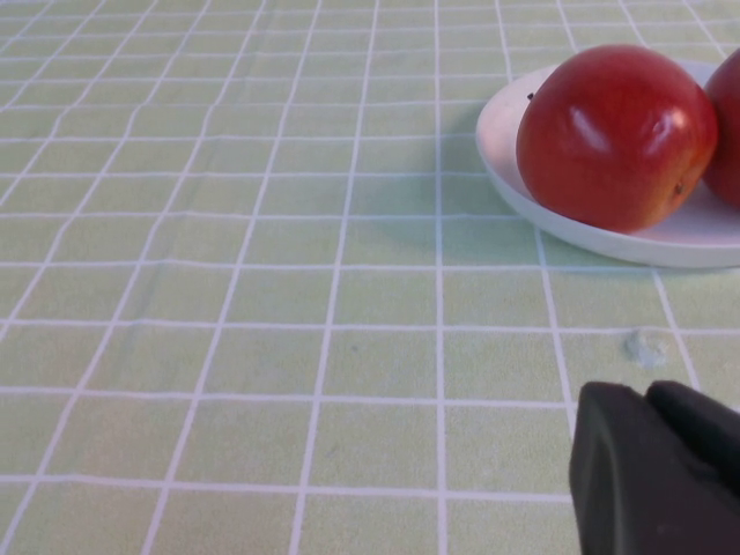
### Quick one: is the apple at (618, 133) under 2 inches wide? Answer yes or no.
No

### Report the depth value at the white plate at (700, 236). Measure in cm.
~32.7 centimetres

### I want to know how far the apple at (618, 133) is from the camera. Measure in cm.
~28.4 centimetres

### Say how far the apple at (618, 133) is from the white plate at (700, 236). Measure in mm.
~78 millimetres

